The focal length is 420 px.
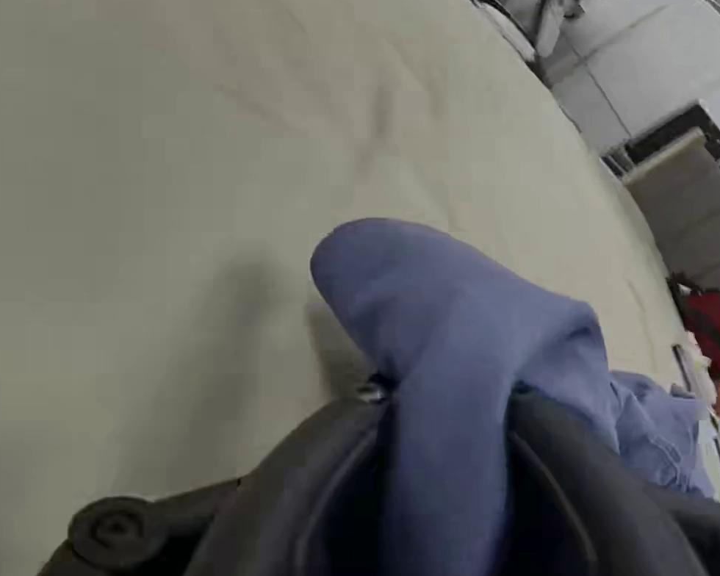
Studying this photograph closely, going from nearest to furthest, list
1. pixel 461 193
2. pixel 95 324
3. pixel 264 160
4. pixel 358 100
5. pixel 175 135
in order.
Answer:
1. pixel 95 324
2. pixel 175 135
3. pixel 264 160
4. pixel 358 100
5. pixel 461 193

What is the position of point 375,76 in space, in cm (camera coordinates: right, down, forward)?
(0.7, -14.6, 26.6)

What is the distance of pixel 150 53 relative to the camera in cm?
13.9

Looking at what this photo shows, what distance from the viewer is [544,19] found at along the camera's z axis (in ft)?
6.772

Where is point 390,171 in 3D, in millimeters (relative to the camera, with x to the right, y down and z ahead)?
(16, -65, 228)

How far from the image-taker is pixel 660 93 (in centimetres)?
223.2

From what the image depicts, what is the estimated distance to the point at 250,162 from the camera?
0.520ft

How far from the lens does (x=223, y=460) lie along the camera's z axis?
0.111 metres

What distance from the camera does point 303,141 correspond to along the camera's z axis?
18.7cm

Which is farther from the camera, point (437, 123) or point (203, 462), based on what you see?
point (437, 123)

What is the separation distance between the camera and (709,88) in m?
1.924

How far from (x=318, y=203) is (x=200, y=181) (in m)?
0.054

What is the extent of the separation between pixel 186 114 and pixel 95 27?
0.176 ft

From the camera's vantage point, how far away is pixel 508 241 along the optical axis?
0.304 m

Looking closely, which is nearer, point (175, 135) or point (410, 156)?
point (175, 135)

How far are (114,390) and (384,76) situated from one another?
26.3 centimetres

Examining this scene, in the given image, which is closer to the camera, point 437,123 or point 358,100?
point 358,100

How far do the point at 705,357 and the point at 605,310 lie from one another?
0.663 m

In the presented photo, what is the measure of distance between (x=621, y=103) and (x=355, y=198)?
3.280 metres

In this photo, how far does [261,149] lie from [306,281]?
0.193ft

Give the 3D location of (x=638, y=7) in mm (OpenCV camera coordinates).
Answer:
(2353, -2341, 2427)

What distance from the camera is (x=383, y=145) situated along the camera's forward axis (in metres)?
0.233

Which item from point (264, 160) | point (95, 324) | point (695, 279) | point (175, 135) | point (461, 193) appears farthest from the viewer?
point (695, 279)
